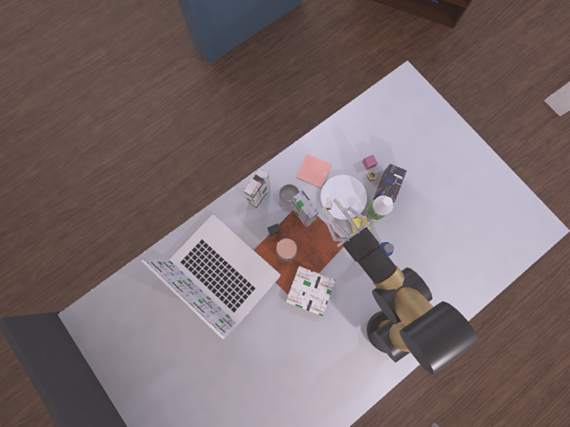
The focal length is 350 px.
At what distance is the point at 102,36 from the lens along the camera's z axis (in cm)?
219.1

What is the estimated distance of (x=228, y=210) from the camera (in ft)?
4.285

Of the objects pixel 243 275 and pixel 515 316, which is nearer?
pixel 243 275

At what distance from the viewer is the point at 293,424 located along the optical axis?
1.156 metres

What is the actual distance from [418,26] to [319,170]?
1.525m

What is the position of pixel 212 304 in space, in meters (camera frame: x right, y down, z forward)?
(-0.243, 0.305, 1.180)

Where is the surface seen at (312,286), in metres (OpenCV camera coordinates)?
(0.096, 0.255, 1.227)

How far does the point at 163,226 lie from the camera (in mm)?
1941

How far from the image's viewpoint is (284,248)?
1172 mm

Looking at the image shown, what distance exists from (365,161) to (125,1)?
1.986 meters

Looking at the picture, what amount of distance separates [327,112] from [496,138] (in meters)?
1.007

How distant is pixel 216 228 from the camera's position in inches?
50.27

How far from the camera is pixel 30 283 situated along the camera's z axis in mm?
1873

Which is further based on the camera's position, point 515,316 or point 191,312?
point 515,316

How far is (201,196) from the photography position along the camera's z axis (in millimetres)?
1979

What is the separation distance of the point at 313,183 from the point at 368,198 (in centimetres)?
21.1

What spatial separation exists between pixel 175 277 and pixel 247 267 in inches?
9.83

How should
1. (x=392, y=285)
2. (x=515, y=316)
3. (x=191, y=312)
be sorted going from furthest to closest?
(x=515, y=316) > (x=191, y=312) > (x=392, y=285)

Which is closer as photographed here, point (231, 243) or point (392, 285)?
point (392, 285)

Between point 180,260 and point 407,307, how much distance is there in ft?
2.581

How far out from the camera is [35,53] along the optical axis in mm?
2163

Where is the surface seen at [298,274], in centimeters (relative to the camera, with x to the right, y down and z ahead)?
(4.6, 21.4, 123.6)

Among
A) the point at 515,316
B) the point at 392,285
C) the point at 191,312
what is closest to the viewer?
the point at 392,285
